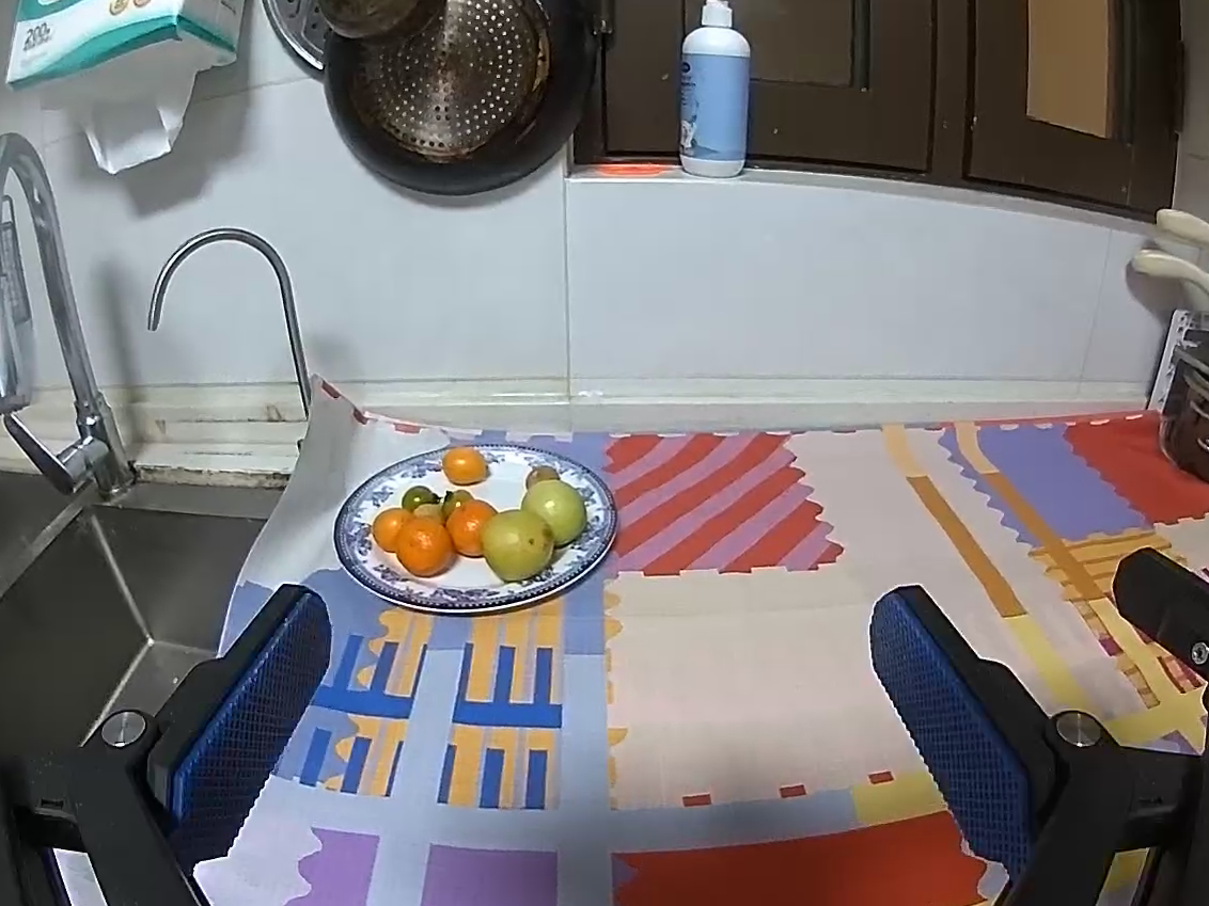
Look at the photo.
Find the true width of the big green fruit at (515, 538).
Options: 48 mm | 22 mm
48 mm
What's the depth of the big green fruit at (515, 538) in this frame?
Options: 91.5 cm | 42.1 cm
42.1 cm
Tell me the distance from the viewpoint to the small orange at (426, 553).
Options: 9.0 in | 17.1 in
17.1 in
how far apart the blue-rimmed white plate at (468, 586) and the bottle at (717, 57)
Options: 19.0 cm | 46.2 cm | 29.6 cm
46.2 cm
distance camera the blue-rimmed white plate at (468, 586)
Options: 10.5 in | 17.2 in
17.2 in
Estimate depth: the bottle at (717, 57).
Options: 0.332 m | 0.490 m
0.490 m
